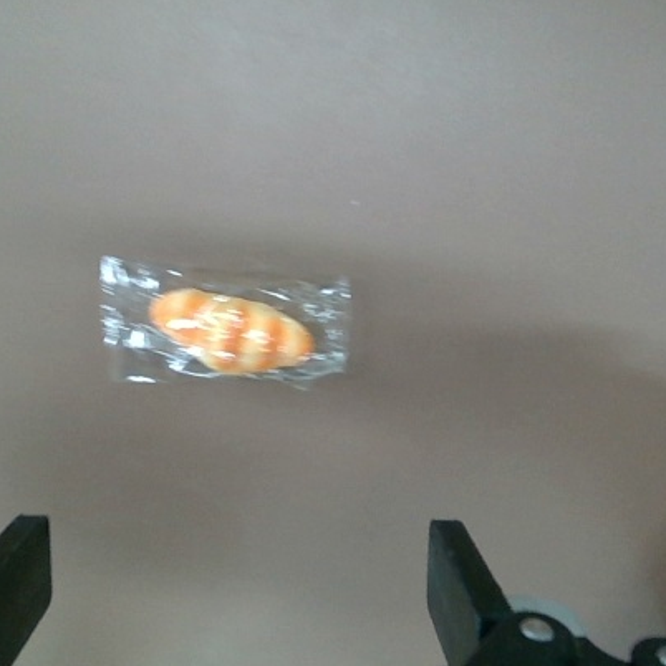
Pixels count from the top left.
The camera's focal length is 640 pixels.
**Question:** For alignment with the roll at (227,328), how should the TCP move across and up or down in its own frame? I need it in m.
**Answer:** In gripper coordinates, pointing the fingers straight at the roll at (227,328) calls for a shift of 0.028 meters left and 0.035 meters down.

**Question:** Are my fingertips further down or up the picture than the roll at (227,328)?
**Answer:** The fingertips are further down in the picture.

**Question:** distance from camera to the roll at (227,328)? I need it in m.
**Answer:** By my estimate, the roll at (227,328) is 0.510 meters from the camera.

